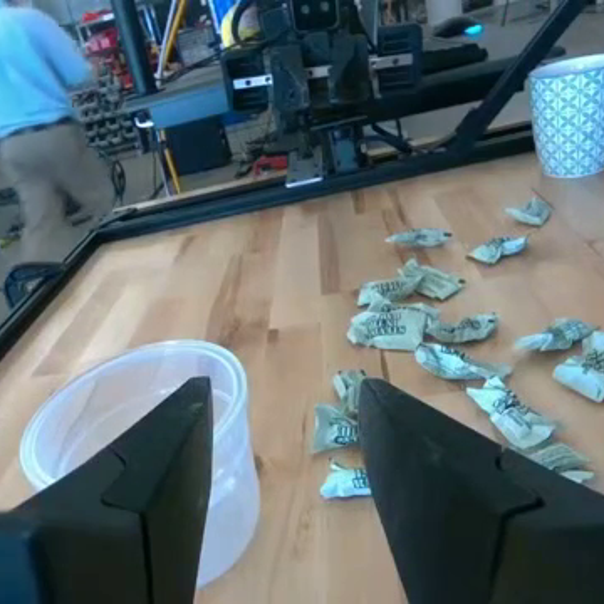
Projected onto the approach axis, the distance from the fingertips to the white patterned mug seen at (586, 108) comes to 35 cm.
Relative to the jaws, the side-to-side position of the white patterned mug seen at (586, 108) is 26 cm to the right.
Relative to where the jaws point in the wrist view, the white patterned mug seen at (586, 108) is 6 cm up.
